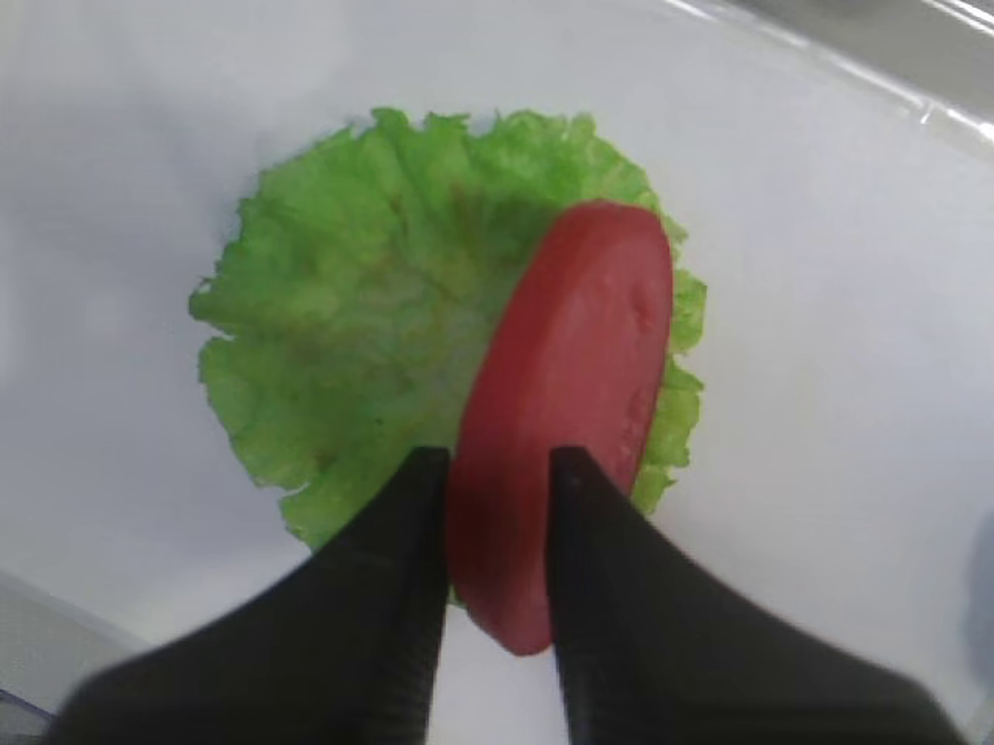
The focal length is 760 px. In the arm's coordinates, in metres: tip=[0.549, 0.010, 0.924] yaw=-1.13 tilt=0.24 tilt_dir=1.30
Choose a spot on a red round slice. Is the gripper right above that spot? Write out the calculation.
Red round slice: at (573, 390)
Where the gripper would land: (499, 559)
Offset right in the picture ≈ 0.010 m
Offset up in the picture ≈ 0.023 m
Picture right, in the arm's axes = (cos(yaw), sin(yaw)) = (cos(-1.13), sin(-1.13)) = (0.427, -0.904)
Picture up, in the arm's axes = (-sin(yaw), cos(yaw)) = (0.904, 0.427)
Move = offset right × picture right + offset up × picture up = 0.010 × (0.427, -0.904) + 0.023 × (0.904, 0.427) = (0.025, 0.001) m
Target = tip + move = (0.549, 0.010) + (0.025, 0.001) = (0.574, 0.011) m
Distance to move = √(0.025² + 0.001²) = 0.025 m
Lined up (within 0.02 m)? 0.025 ≥ 0.02, so no
